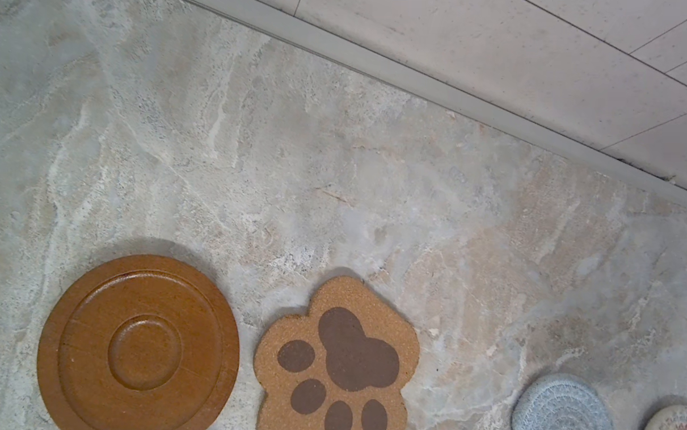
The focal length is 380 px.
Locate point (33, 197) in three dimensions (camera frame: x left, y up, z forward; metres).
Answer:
(0.182, 0.009, 0.206)

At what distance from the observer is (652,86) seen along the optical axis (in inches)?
13.73

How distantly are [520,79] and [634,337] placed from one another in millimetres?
244

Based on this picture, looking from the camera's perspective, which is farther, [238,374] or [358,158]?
[358,158]

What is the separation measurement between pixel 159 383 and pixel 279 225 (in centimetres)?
11.9

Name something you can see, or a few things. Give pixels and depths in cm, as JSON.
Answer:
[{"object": "paw coaster", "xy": [336, 379], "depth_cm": 25.1}, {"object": "brown disc", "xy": [138, 355], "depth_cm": 20.7}]

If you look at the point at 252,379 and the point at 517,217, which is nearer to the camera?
the point at 252,379

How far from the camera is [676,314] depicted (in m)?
0.403

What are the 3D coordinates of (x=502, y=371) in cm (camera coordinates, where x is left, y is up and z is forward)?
(-12.3, -11.7, 30.9)

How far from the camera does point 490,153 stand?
1.137 ft

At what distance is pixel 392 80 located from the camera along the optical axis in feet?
1.087

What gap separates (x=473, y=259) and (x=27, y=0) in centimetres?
35.2

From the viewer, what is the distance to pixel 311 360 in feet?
0.812

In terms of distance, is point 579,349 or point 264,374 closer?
point 264,374

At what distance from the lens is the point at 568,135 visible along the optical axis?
1.369ft

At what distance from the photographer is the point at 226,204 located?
0.250 m

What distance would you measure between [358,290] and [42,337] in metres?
0.192

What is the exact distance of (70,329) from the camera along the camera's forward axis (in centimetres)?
19.4
